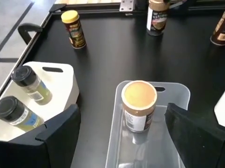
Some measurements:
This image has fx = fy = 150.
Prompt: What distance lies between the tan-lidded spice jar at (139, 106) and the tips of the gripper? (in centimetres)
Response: 13.8 cm

